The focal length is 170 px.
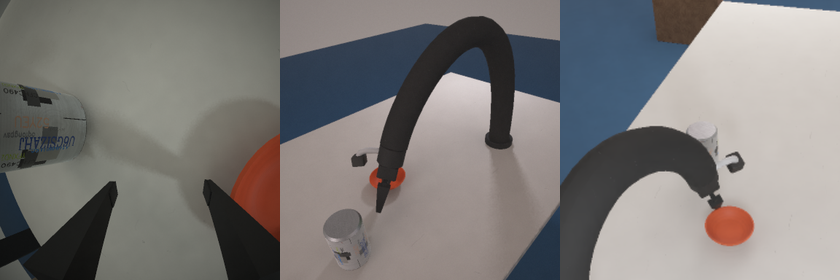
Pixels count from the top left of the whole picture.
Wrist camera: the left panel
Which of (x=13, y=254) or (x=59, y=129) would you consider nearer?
(x=59, y=129)

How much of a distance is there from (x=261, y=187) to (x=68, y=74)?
0.724 feet

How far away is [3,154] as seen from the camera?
8.5 cm

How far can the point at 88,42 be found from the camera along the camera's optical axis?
0.531ft

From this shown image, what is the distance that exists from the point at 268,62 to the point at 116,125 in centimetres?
13.8

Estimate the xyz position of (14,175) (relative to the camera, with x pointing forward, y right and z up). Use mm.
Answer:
(261, -251, -69)

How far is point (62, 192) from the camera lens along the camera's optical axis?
186mm

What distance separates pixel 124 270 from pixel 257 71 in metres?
0.24

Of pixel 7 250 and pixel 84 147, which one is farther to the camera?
pixel 7 250

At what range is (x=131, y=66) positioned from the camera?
0.452 ft

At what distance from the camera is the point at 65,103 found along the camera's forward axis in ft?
0.45

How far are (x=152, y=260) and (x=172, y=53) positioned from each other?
19.3cm

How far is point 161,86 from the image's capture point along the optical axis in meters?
0.13

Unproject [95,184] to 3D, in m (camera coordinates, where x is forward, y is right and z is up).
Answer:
(0.160, -0.046, -0.044)

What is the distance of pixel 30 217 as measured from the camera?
243mm

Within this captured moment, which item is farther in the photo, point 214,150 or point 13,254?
point 13,254

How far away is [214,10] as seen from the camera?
102mm
